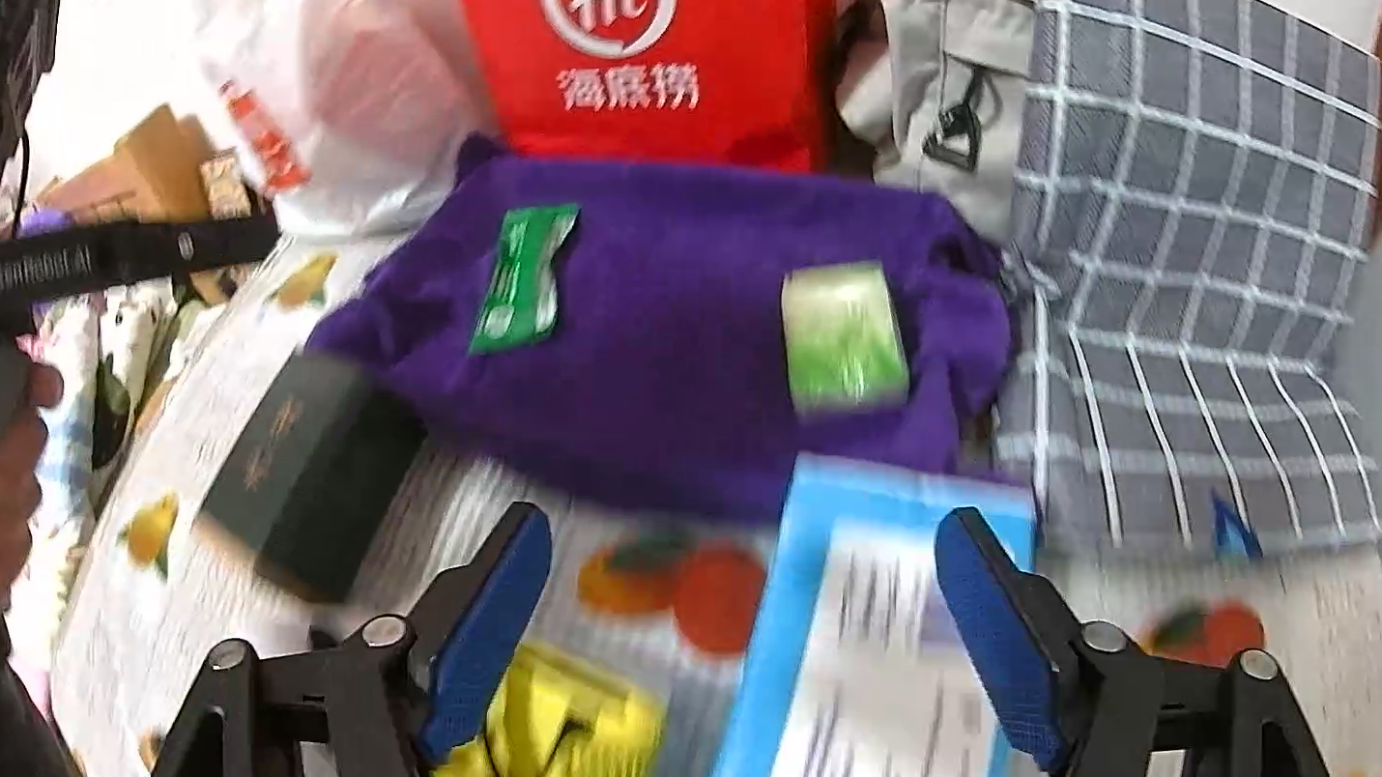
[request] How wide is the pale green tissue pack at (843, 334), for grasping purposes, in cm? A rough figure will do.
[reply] 6 centimetres
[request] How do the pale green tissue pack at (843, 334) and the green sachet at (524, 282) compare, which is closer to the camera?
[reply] The pale green tissue pack
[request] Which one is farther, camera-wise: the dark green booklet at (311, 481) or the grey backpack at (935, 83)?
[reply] The grey backpack
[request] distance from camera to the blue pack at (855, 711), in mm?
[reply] 151 millimetres
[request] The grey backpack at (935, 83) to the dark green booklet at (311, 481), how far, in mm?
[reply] 386 millimetres
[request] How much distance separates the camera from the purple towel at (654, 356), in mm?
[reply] 311 millimetres
